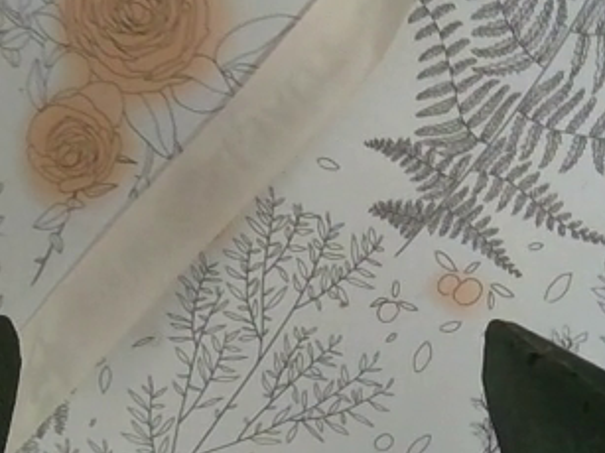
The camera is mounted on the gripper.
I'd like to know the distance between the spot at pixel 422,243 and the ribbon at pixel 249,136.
About 6.0 cm
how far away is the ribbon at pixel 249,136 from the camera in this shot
About 21.9 cm
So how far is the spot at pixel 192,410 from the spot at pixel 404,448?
About 7.0 cm
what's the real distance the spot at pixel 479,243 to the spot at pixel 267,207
About 6.3 cm
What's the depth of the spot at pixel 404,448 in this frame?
About 25.1 cm
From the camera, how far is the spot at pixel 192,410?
About 24.4 cm
